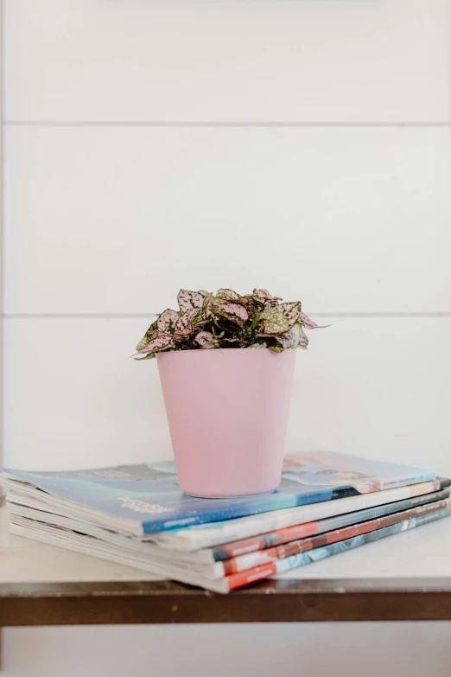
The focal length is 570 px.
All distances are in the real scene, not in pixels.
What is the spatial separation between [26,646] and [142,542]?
1.61 ft

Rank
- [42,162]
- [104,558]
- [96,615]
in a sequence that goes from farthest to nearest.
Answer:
1. [42,162]
2. [104,558]
3. [96,615]

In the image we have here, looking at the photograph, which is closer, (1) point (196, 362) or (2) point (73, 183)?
(1) point (196, 362)

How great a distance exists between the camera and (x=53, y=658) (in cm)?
80

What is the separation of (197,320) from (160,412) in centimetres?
33

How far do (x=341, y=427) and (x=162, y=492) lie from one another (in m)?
0.38

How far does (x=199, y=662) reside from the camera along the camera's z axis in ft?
2.66

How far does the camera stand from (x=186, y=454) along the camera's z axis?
562 millimetres

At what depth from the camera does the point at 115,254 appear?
2.81 feet

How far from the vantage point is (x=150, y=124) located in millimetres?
862

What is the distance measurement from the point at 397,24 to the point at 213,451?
0.74 metres

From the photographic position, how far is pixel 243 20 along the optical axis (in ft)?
2.85

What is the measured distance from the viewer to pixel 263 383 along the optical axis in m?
0.55

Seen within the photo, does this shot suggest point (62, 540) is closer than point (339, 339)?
Yes

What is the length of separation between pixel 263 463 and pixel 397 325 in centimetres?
41

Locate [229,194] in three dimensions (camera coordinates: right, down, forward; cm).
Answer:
(1, -22, 87)

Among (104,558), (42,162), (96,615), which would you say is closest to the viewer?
(96,615)

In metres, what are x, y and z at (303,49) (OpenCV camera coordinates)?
(0.12, -0.44, 0.87)

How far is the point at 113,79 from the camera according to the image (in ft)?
2.83

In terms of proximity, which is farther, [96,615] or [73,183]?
[73,183]

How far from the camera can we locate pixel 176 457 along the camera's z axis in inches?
22.8

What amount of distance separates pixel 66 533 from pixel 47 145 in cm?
58

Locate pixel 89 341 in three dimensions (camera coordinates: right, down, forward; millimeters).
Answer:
(-205, 5, 853)
